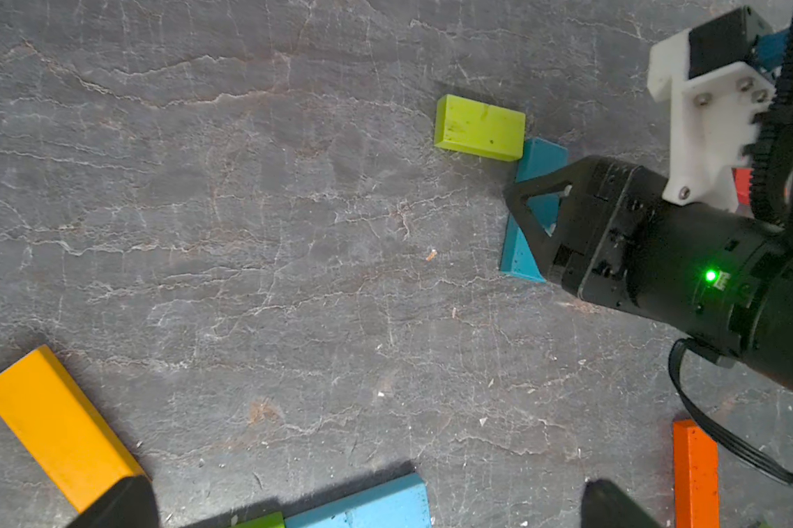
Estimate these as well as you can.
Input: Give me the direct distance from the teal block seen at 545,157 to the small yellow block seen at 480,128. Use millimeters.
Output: approx. 51 mm
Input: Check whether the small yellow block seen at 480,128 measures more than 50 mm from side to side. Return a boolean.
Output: false
